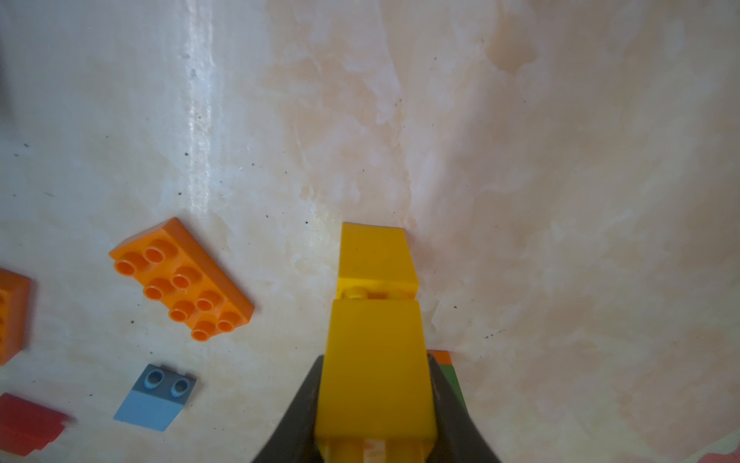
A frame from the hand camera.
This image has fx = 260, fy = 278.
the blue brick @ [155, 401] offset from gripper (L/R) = 13.9 centimeters to the left.
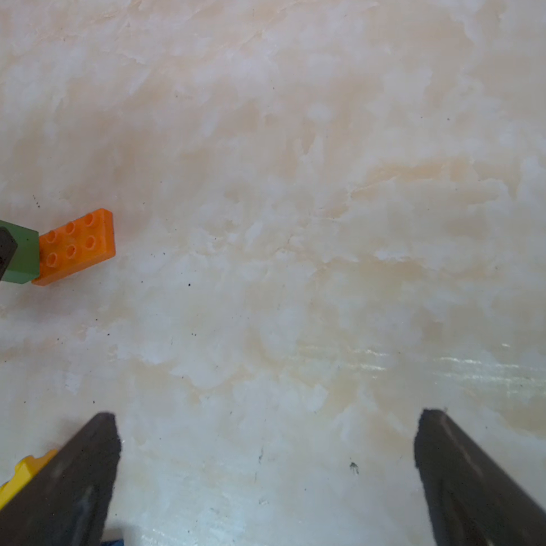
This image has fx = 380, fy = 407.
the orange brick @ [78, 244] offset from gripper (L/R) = 12.7 centimeters to the left.
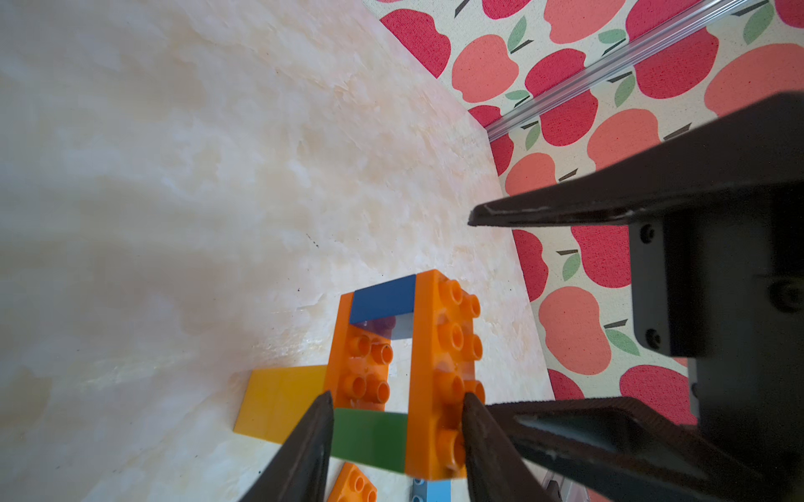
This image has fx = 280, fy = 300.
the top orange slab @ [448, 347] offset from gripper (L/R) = 1.7 centimeters to the right.
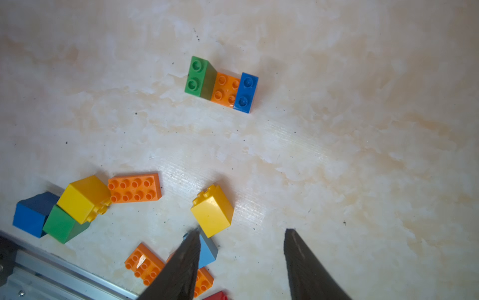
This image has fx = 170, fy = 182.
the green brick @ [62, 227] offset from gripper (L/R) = 22.2 centimeters to the left.
